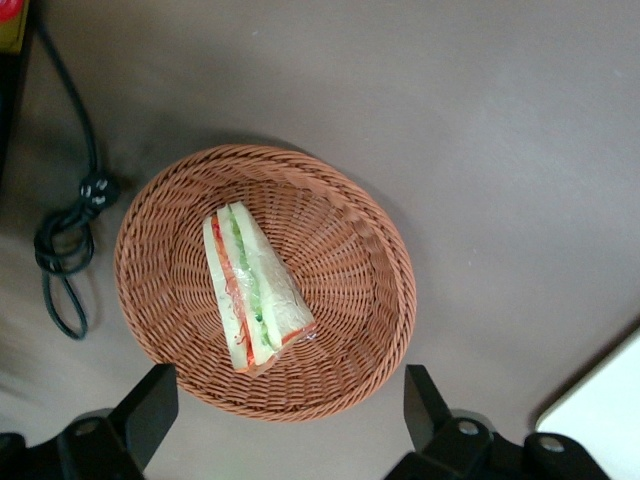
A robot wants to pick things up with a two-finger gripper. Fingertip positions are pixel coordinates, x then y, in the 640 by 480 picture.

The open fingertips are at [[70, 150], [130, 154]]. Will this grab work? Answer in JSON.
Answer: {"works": false, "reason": "misses"}

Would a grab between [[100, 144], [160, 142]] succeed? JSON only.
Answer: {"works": false, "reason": "misses"}

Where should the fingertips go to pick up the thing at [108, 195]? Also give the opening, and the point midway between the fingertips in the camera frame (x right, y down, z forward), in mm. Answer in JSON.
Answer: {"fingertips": [[94, 160], [121, 212]], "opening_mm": 56, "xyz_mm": [-219, -59, 394]}

